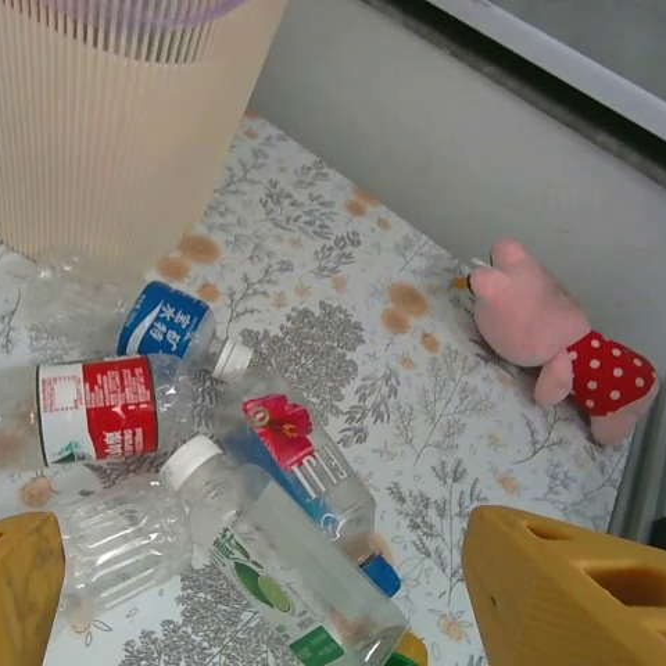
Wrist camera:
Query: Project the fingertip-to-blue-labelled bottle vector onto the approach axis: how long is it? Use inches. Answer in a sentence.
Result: The axial distance from the jaws to the blue-labelled bottle is 10.5in.
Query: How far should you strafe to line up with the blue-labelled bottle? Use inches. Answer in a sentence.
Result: The horizontal offset in the image from the tool tip to the blue-labelled bottle is 2.6in left.
